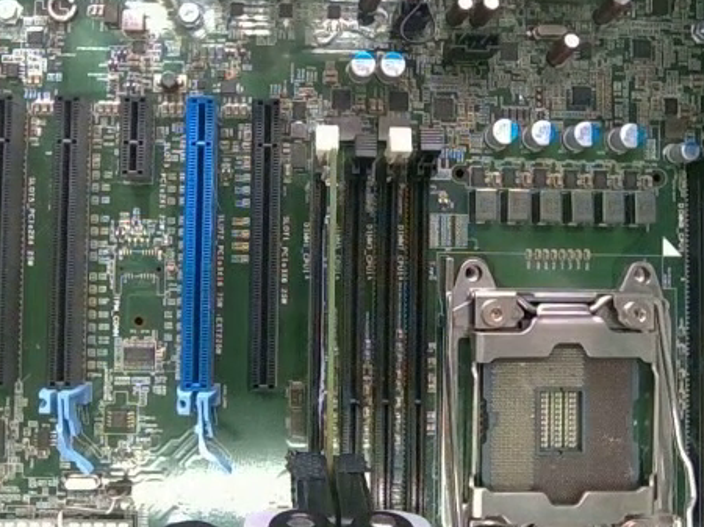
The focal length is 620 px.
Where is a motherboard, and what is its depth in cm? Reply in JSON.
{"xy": [196, 232], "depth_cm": 19.0}
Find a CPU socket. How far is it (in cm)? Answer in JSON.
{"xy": [574, 454], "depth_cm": 19.6}
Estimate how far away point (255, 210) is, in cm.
19.6
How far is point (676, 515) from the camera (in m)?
0.196
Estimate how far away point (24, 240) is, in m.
0.195
